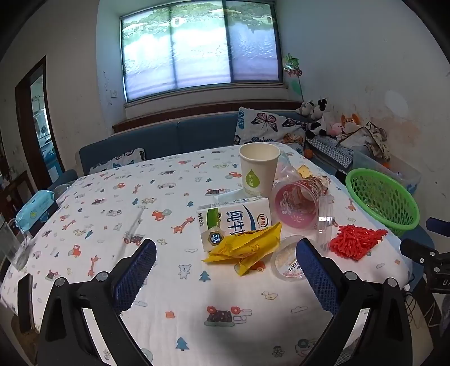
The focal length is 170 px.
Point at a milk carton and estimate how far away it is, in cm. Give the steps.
Position in the image: (219, 220)
Opposite edges: (200, 229), (270, 215)
Apparent size = sqrt((270 - 200)^2 + (229 - 215)^2) = 71 px
True size: about 10.4 cm
Depth = focal length * true size / apparent size = 170 * 10.4 / 71 = 24.9 cm
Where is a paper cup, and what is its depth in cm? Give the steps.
Position in the image: (263, 165)
Opposite edges: (241, 168), (275, 170)
Apparent size = sqrt((275 - 241)^2 + (170 - 168)^2) = 34 px
True size: about 5.3 cm
Depth = focal length * true size / apparent size = 170 * 5.3 / 34 = 26.5 cm
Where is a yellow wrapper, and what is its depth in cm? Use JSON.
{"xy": [249, 247], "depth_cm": 18.8}
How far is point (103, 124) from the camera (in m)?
1.275
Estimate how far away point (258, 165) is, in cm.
24.4
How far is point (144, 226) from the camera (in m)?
0.324
